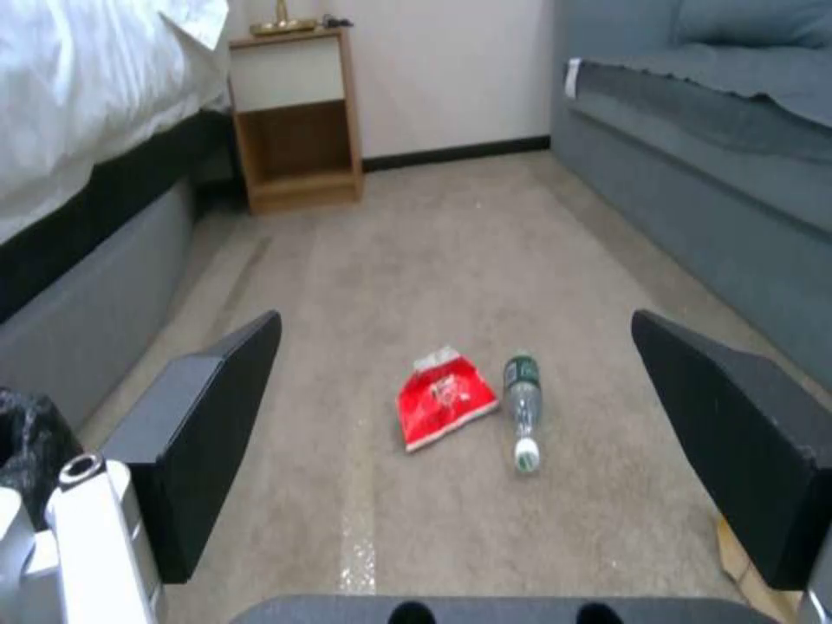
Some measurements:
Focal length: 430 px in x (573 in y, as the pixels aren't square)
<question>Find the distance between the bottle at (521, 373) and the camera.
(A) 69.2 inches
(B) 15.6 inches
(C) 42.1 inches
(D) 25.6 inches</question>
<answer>D</answer>
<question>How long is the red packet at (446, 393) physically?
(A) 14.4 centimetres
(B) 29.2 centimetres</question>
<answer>A</answer>
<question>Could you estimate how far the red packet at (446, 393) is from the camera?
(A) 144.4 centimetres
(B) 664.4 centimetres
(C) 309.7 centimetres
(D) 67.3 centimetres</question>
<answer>D</answer>
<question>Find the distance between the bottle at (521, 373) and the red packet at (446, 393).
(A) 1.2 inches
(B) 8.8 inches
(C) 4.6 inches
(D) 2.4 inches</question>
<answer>C</answer>
